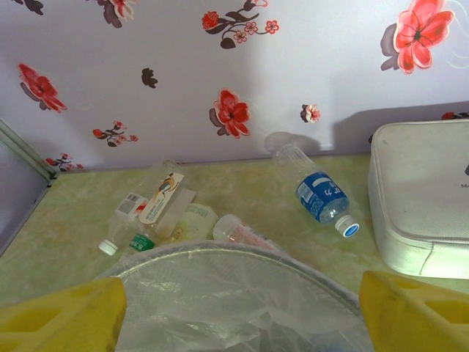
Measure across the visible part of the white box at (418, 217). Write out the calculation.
Real size ≈ 23.9 cm
Endpoints: (418, 122), (418, 275)
Size in pixels = 275 - 122 = 153 px
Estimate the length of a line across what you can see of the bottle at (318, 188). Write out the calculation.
Real size ≈ 6.3 cm
Endpoints: (302, 204), (330, 179)
Size in pixels = √((330 - 302)² + (204 - 179)²) = 38 px
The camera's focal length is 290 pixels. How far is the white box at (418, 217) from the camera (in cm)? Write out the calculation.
Depth = focal length · real size / size in pixels = 290 · 23.9 / 153 = 45.3 cm
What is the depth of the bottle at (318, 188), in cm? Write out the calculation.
Depth = focal length · real size / size in pixels = 290 · 6.3 / 38 = 48.1 cm
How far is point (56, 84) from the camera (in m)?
0.602
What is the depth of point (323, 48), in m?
0.455
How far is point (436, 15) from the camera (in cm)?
39.4
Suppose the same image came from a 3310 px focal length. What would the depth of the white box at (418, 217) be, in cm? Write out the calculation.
Depth = focal length · real size / size in pixels = 3310 · 23.9 / 153 = 517.1 cm
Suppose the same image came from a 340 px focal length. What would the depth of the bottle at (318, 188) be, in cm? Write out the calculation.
Depth = focal length · real size / size in pixels = 340 · 6.3 / 38 = 56.4 cm
